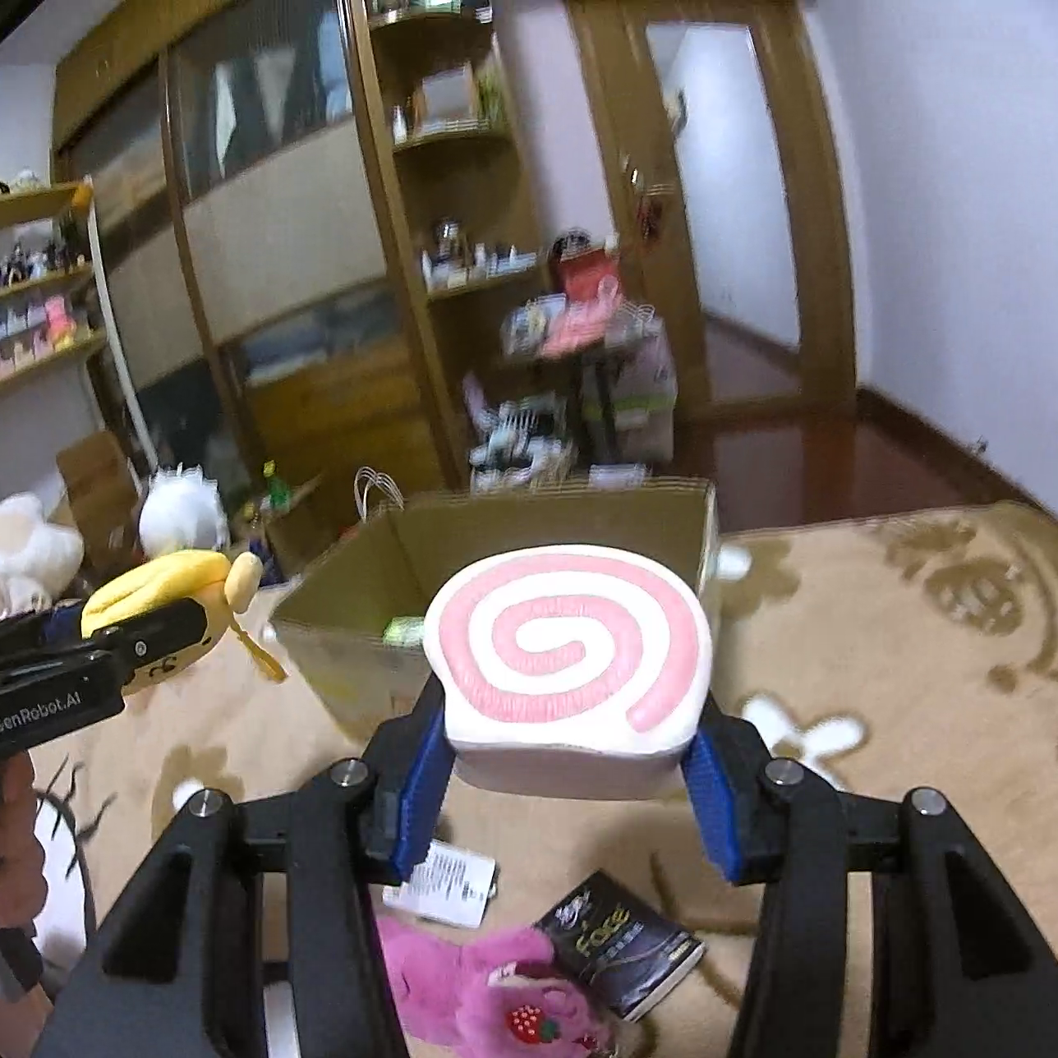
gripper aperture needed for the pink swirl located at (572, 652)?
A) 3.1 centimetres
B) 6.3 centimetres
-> B
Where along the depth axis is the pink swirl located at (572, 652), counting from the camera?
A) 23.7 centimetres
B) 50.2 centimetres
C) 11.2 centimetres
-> C
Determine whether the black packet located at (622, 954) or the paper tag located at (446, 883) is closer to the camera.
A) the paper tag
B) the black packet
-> B
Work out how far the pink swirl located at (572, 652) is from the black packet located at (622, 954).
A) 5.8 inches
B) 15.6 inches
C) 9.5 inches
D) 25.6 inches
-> A
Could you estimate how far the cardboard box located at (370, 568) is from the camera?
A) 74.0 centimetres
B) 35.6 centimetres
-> B
